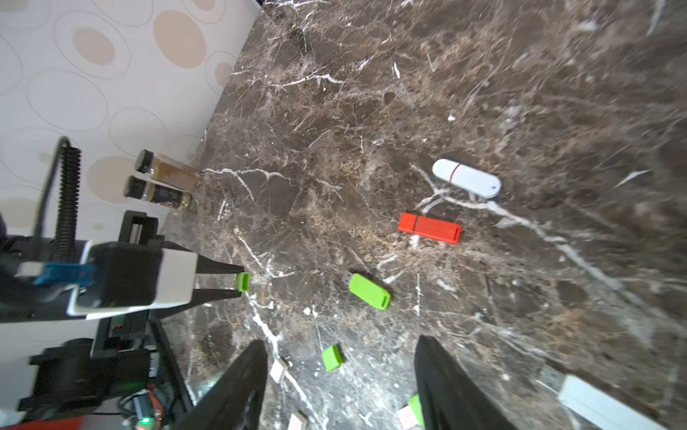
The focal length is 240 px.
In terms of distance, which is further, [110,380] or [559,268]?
[110,380]

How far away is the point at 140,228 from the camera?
207mm

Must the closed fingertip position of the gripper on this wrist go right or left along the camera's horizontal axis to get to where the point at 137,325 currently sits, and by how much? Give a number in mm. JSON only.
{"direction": "left", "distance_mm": 168}

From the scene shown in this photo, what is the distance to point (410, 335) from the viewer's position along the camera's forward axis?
215mm

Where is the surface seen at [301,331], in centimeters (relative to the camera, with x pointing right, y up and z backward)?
(-4.9, -12.8, -28.1)

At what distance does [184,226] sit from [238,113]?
0.832 ft

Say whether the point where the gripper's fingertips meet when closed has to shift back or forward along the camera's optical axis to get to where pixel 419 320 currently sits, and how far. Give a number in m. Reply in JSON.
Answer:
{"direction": "forward", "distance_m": 0.119}

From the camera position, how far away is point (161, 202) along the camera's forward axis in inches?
19.72

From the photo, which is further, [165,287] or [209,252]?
[209,252]

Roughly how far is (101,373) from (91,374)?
0.014m

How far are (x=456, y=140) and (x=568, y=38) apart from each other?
0.371 feet

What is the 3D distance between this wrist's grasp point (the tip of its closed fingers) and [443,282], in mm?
145

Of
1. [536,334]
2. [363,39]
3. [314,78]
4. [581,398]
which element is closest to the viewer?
[581,398]

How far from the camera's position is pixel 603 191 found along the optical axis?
16.9 centimetres

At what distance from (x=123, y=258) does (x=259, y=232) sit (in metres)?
0.230

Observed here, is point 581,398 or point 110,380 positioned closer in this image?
point 581,398

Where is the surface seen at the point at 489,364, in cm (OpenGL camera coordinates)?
(10.9, -10.5, -17.9)

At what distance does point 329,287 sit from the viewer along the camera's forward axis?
275 mm

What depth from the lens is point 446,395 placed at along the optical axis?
0.069 metres

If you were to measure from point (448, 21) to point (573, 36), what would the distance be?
125 millimetres

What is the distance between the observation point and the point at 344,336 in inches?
9.85

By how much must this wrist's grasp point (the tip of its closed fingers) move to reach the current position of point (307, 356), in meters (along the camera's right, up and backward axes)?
(-0.040, -0.097, -0.173)

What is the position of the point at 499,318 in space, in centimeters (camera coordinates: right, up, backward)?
(11.9, -7.4, -18.3)

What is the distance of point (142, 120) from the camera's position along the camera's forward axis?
0.557m

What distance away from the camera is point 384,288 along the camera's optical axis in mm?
239

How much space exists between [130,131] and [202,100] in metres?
0.176

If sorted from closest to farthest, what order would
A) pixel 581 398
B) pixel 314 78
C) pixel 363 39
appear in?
pixel 581 398, pixel 363 39, pixel 314 78
